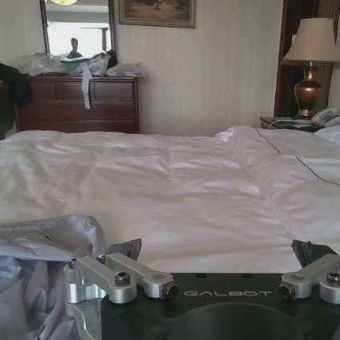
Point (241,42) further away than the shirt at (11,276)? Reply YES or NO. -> YES
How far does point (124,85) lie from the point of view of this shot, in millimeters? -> I'd estimate 3125 millimeters.
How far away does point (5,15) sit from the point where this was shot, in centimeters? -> About 334.8 centimeters.
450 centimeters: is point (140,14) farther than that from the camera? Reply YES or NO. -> NO
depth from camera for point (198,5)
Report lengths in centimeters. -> Around 338.0 centimeters.
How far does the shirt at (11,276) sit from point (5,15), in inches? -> I get 140.1 inches.
